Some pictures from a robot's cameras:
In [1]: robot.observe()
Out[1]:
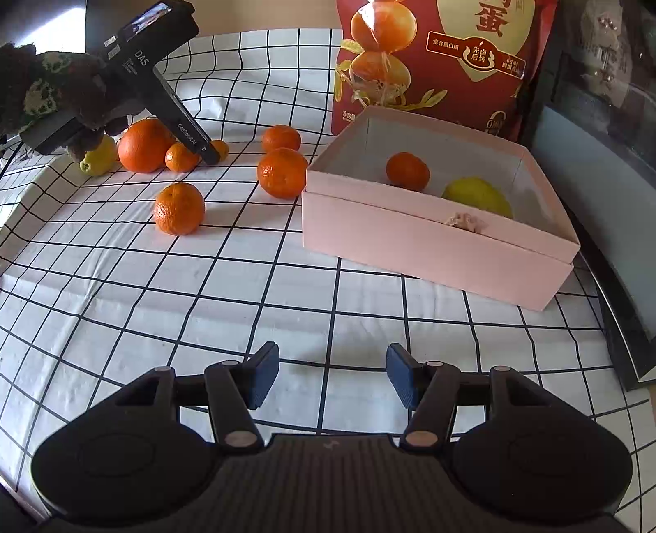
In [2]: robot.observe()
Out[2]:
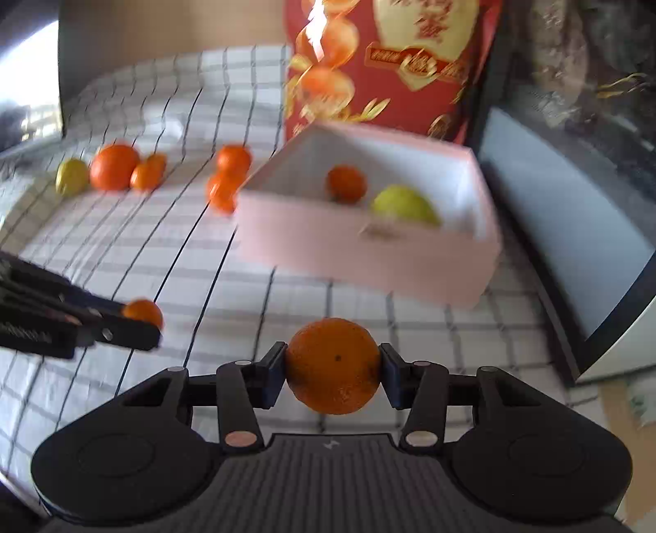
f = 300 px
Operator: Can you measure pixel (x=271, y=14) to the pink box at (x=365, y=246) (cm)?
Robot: 40.9
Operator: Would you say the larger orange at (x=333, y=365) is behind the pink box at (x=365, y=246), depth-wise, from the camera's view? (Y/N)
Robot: N
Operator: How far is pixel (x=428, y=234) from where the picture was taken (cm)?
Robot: 19.9
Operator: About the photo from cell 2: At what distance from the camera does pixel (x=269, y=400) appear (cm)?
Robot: 9.4
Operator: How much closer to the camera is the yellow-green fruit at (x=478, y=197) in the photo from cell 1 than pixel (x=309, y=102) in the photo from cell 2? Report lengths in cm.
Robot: 15.7
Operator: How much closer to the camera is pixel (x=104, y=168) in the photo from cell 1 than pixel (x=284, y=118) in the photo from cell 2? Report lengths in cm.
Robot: 10.5
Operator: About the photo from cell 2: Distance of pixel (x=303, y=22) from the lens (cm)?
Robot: 29.9
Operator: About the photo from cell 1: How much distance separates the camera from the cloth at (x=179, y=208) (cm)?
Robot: 23.0
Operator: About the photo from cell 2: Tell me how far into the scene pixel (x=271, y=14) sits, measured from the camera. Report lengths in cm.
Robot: 34.6
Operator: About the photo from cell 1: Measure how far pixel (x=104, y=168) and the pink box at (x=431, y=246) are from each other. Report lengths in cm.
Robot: 43.6
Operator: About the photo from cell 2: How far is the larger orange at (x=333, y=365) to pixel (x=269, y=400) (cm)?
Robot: 2.7
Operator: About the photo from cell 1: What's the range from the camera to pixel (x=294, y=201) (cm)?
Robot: 28.9
